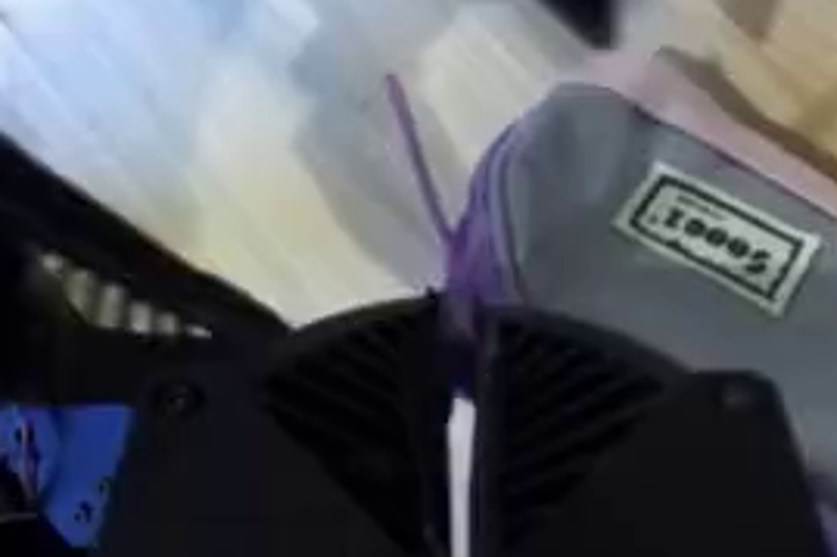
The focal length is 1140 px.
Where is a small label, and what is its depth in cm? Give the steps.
Pixel: (717, 238)
Endpoints: (636, 188), (800, 279)
Size in the image = √((800 − 636)² + (279 − 188)²) = 188 px
Actual size ≈ 3.9 cm
Depth = focal length × actual size / size in the image = 1140 × 3.9 / 188 = 23.6 cm
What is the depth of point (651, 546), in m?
0.12
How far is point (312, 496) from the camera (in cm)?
13.3
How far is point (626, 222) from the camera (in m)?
0.24
